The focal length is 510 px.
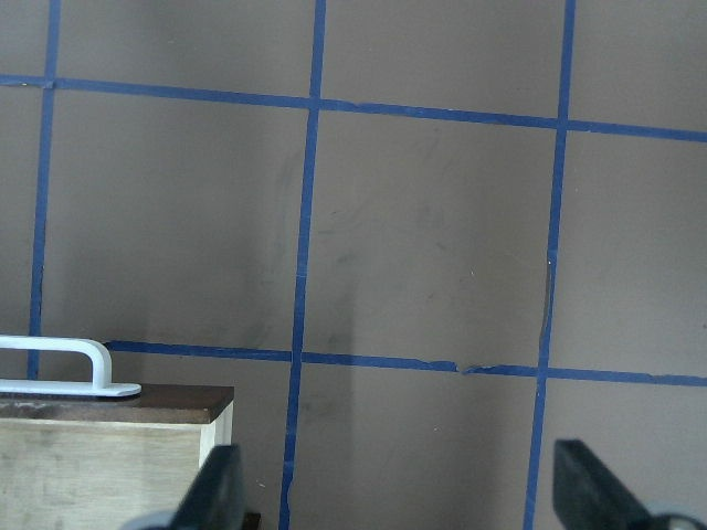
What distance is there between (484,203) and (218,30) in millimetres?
298

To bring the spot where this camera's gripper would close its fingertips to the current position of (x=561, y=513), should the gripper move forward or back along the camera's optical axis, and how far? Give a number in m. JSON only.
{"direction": "back", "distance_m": 0.020}

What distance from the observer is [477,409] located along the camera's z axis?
0.497m

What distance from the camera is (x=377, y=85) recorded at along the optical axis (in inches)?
18.96

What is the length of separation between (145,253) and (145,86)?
155 mm

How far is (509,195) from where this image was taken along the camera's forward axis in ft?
1.611

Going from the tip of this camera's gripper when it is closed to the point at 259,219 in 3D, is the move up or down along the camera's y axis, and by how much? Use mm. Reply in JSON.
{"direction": "up", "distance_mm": 100}

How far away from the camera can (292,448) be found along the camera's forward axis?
491 mm

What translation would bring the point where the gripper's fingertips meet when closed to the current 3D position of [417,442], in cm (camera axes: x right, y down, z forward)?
(4.5, 11.5, 33.6)

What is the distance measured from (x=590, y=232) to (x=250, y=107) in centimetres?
34.7

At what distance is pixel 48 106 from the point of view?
18.47 inches

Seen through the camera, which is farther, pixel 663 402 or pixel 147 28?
pixel 663 402

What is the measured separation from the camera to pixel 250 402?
1.598 ft

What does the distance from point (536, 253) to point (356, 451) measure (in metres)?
0.259

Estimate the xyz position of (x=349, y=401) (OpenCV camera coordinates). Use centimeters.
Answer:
(-1.0, 13.4, 49.2)

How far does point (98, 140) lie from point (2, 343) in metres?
0.219

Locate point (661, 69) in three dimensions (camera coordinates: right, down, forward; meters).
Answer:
(0.292, -0.187, 0.492)

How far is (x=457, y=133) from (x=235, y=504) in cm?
41.7

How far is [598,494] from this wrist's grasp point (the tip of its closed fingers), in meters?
0.061

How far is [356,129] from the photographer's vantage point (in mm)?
482

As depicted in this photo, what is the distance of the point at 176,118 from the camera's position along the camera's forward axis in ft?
1.558

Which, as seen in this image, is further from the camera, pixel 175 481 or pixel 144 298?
pixel 144 298

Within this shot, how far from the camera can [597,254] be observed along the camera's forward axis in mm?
497

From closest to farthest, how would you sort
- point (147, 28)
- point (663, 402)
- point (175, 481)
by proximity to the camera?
point (175, 481), point (147, 28), point (663, 402)

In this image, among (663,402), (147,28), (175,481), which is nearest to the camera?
(175,481)

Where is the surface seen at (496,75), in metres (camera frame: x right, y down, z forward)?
(0.130, -0.177, 0.486)
